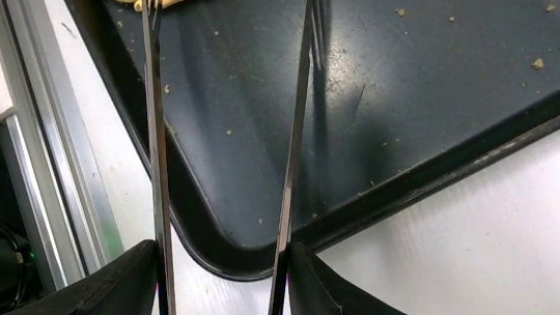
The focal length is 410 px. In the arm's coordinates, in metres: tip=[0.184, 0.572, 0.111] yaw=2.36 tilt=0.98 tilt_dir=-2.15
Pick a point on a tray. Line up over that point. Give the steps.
Tray: pixel (429, 92)
Spot straight below the gripper: (271, 243)
Gap right in the image ≈ 0.083 m
Gap up in the image ≈ 0.078 m
Image right, in the arm's axes = (cos(yaw), sin(yaw)) = (cos(2.36), sin(2.36)) = (-0.710, 0.704)
Image up, in the arm's axes = (-sin(yaw), cos(yaw)) = (-0.704, -0.710)
Move = gap right * image right + gap up * image up = 0.083 * (-0.710, 0.704) + 0.078 * (-0.704, -0.710) = (-0.114, 0.003) m
Target = tip + move = (0.184, 0.572) + (-0.114, 0.003) = (0.070, 0.575) m
Length of the move = sqrt((-0.114)^2 + 0.003^2) = 0.114 m
Lined up before moving (within 0.02 m)? 0.114 >= 0.02, so no
